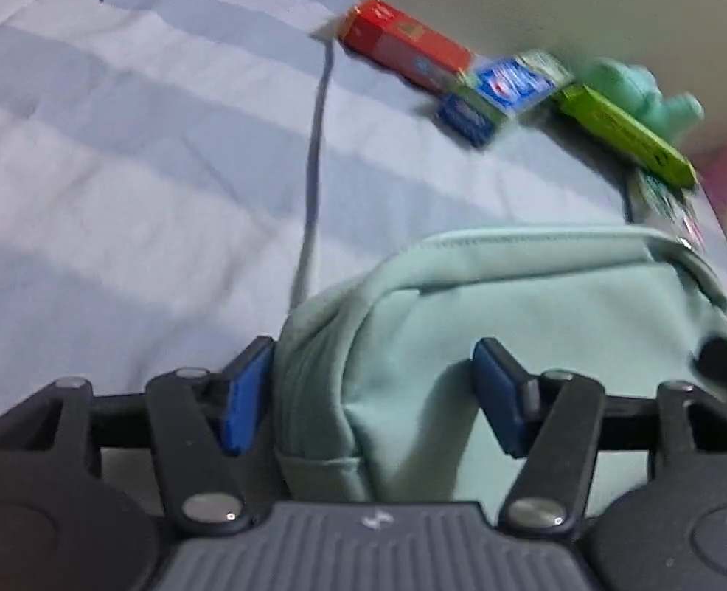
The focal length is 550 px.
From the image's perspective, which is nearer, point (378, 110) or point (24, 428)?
point (24, 428)

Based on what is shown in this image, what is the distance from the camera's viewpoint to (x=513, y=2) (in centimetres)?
41.1

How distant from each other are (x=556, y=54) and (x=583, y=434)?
1.496ft

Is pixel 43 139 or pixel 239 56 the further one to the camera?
pixel 239 56

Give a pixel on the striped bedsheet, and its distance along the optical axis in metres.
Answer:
(19, 102), 0.193 metres

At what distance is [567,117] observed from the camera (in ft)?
1.35

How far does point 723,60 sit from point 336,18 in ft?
1.26

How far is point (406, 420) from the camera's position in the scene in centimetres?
13.6

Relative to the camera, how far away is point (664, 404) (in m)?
0.09

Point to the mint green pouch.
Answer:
(506, 308)

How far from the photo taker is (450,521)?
0.211ft

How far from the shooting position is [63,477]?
0.07m

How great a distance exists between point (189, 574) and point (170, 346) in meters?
0.12

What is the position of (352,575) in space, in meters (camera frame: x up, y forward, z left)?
(-0.032, 0.056, 0.001)

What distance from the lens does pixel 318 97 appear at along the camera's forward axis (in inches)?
11.12

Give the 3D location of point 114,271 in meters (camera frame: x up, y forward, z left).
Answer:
(0.006, 0.168, 0.082)

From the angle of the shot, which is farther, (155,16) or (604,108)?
(604,108)

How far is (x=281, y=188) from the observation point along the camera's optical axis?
0.22 meters

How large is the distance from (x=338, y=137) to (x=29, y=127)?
0.481 feet
